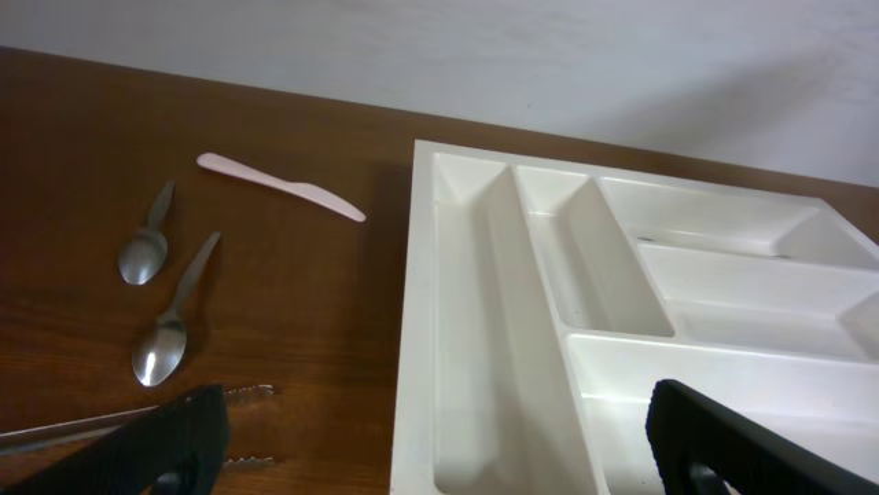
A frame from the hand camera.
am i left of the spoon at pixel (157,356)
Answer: No.
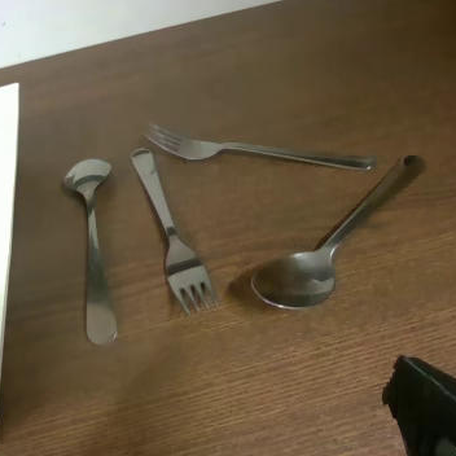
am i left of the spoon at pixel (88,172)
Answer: No.
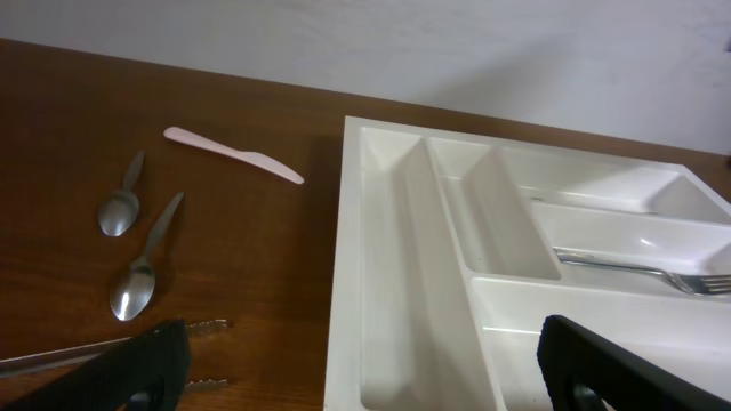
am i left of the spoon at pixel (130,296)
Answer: No.
